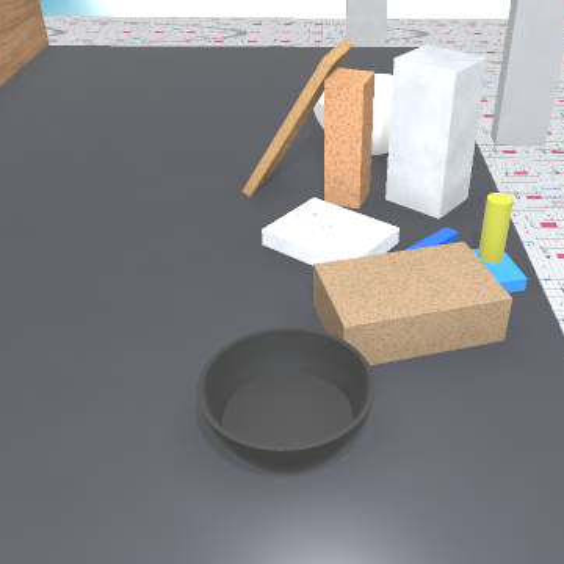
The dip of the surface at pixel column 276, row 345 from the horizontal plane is 76°.
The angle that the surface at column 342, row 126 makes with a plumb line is 0°.
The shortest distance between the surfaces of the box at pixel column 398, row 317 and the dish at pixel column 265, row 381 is 0.4in.
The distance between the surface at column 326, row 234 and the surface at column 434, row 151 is 5.9in.
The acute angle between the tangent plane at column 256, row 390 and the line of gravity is 89°.
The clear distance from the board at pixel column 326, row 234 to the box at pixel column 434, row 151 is 2.8in.
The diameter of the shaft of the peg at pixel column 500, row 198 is 1.0in.
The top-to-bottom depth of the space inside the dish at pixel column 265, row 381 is 1.4in.
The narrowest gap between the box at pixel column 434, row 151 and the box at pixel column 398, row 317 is 4.9in.
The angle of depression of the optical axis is 35°.
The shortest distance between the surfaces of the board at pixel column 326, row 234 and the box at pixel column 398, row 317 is 1.2in.
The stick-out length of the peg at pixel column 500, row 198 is 2.6in.
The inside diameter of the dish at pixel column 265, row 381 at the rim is 4.7in.
